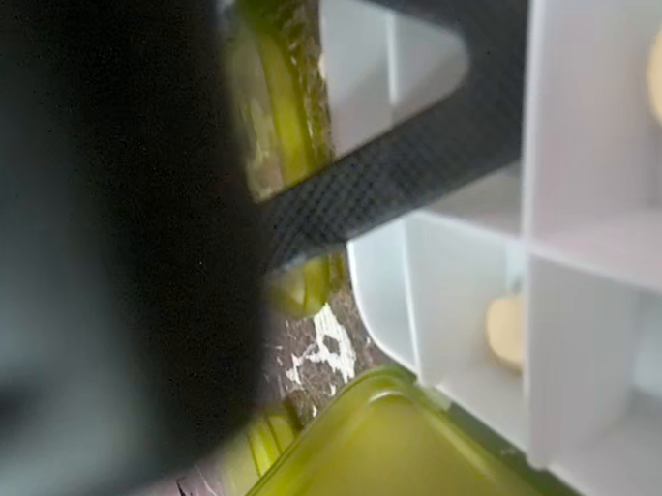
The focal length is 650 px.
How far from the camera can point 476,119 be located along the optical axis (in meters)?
0.077

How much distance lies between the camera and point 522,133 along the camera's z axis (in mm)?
75

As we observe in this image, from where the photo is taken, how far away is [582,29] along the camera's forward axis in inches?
2.66

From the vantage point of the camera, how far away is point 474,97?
7.7cm

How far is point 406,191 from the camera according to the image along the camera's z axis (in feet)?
0.275

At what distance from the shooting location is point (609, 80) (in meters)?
0.069

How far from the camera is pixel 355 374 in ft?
0.609
